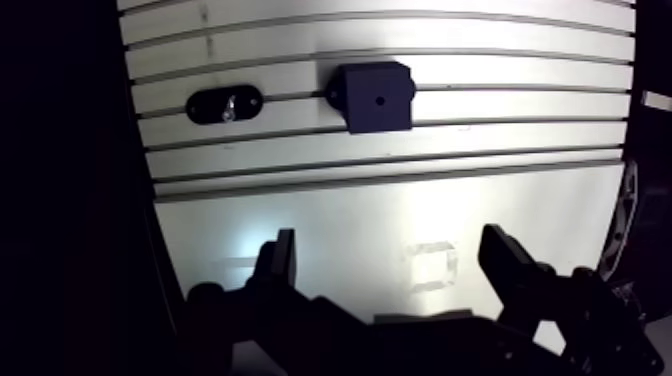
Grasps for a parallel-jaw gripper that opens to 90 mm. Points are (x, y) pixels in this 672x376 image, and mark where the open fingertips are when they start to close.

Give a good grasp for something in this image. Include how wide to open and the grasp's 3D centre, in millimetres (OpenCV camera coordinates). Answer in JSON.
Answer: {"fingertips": [[224, 82], [232, 131]], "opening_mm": 64, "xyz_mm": [-118, -108, 472]}

